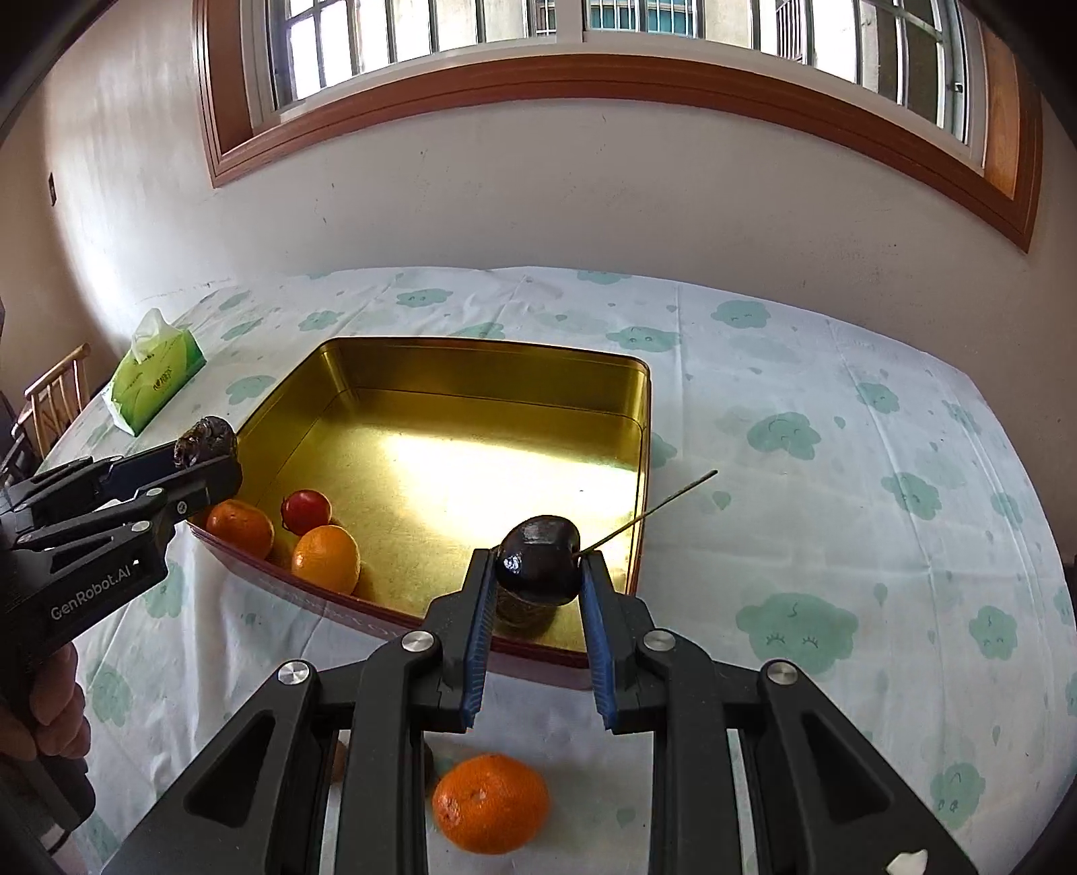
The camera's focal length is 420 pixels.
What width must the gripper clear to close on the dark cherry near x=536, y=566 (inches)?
0.9 in, roughly.
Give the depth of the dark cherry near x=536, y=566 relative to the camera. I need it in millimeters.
111 mm, roughly.
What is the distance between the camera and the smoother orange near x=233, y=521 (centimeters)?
18.0 cm or so.
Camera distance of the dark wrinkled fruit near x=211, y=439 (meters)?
0.141 m, roughly.
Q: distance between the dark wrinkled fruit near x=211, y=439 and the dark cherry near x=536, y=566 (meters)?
Close to 0.152 m.
